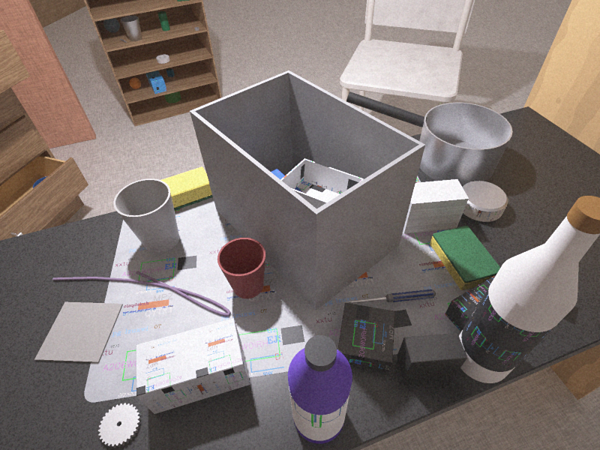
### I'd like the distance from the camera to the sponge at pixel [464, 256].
63.0 cm

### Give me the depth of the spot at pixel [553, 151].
85.7 cm

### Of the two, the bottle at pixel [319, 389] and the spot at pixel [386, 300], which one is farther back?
The spot at pixel [386, 300]

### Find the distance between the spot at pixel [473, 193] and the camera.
72.2 cm

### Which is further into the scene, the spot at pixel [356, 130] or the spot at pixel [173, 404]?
The spot at pixel [356, 130]

